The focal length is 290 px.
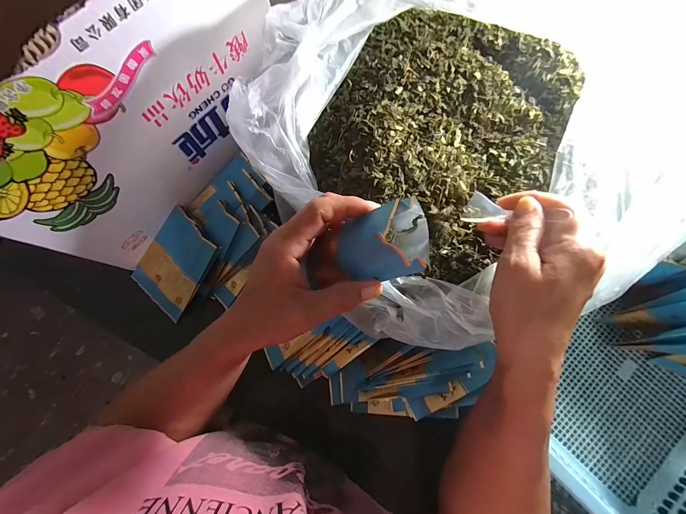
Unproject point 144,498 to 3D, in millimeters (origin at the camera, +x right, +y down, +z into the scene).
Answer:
(-142, 173, 210)

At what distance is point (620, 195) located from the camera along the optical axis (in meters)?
0.255

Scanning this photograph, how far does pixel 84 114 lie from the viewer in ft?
0.822

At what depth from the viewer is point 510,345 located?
206mm

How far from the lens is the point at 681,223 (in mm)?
226

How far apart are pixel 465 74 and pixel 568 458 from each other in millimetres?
438

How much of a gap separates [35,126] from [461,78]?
0.371 meters

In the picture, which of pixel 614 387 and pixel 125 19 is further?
pixel 614 387

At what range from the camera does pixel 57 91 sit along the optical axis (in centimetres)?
22.5

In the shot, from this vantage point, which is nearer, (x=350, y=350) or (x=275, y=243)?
(x=275, y=243)

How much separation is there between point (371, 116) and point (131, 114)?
0.230m

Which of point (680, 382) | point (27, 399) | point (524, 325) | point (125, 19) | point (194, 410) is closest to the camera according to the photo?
point (524, 325)

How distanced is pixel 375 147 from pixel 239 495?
0.307 meters

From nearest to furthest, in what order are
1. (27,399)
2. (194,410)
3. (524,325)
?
(524,325) → (194,410) → (27,399)

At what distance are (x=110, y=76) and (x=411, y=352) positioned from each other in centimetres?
38.7

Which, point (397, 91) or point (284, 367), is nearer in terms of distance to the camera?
point (397, 91)

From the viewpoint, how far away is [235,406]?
42.7 centimetres

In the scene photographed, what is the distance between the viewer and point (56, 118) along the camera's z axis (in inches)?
9.33

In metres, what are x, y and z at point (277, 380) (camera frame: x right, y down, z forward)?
(-0.086, 0.163, 0.385)

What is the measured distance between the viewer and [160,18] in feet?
0.805

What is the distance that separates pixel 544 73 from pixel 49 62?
43.3cm

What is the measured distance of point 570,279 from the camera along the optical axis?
0.191 meters

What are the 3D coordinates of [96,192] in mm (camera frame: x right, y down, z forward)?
(-258, -67, 306)
